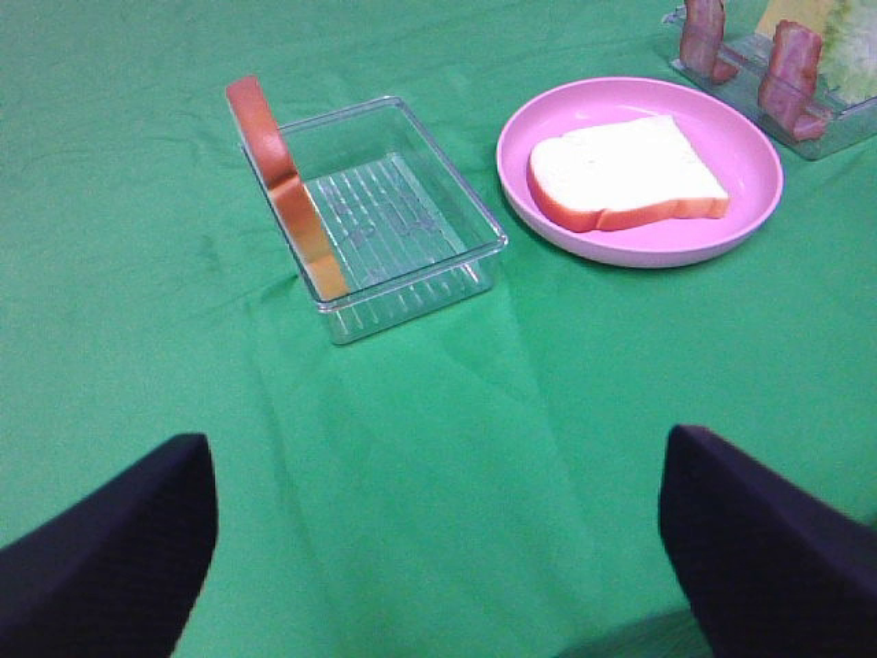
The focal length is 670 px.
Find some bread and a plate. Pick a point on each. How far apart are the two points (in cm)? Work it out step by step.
Bread: at (610, 177), depth: about 51.1 cm
Plate: at (732, 147), depth: about 54.4 cm
Offset across the image: about 10.9 cm
Depth offset = 54.4 - 51.1 = 3.3 cm
Total distance = sqrt(offset across the image^2 + depth offset^2) = sqrt(10.9^2 + 3.3^2) = 11.4 cm
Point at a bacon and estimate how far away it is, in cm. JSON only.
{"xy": [787, 88], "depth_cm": 54.4}
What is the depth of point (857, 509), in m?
0.37
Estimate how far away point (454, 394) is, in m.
0.42
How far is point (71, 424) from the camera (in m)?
0.41
